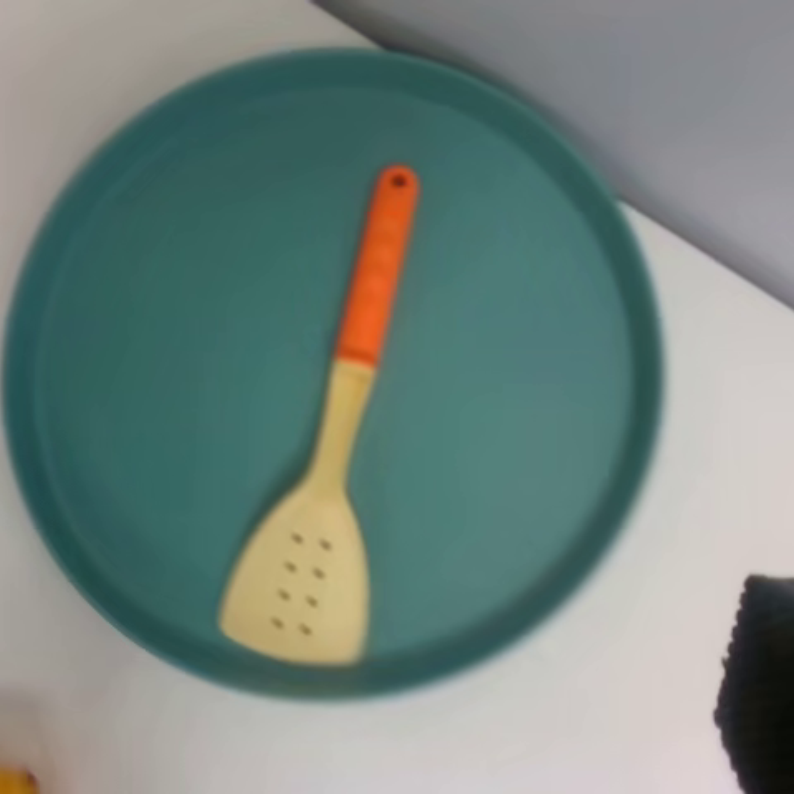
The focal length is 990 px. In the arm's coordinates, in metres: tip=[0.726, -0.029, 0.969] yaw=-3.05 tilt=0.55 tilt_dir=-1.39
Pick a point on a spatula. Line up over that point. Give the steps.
Spatula: pixel (333, 449)
Where the gripper would land: (339, 597)
Offset right in the picture ≈ -0.001 m
Offset up in the picture ≈ 0.049 m
Picture right, in the arm's axes = (cos(yaw), sin(yaw)) = (cos(-3.05), sin(-3.05)) = (-0.996, -0.091)
Picture up, in the arm's axes = (-sin(yaw), cos(yaw)) = (0.091, -0.996)
Move = offset right × picture right + offset up × picture up = -0.001 × (-0.996, -0.091) + 0.049 × (0.091, -0.996) = (0.005, -0.049) m
New position = tip + move = (0.726, -0.029) + (0.005, -0.049) = (0.731, -0.078) m
Distance to move = √(0.005² + (-0.049)²) = 0.049 m
Already lined up (within 0.02 m)? 0.049 ≥ 0.02, so no
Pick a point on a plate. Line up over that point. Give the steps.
Plate: pixel (128, 331)
Where the gripper would land: (339, 597)
Offset right in the picture ≈ -0.074 m
Offset up in the picture ≈ 0.093 m
Picture right, in the arm's axes = (cos(yaw), sin(yaw)) = (cos(-3.05), sin(-3.05)) = (-0.996, -0.091)
Picture up, in the arm's axes = (-sin(yaw), cos(yaw)) = (0.091, -0.996)
Move = offset right × picture right + offset up × picture up = -0.074 × (-0.996, -0.091) + 0.093 × (0.091, -0.996) = (0.082, -0.086) m
New position = tip + move = (0.726, -0.029) + (0.082, -0.086) = (0.808, -0.115) m
Distance to move = √(0.082² + (-0.086)²) = 0.119 m
Already lined up (within 0.02 m)? 0.119 ≥ 0.02, so no
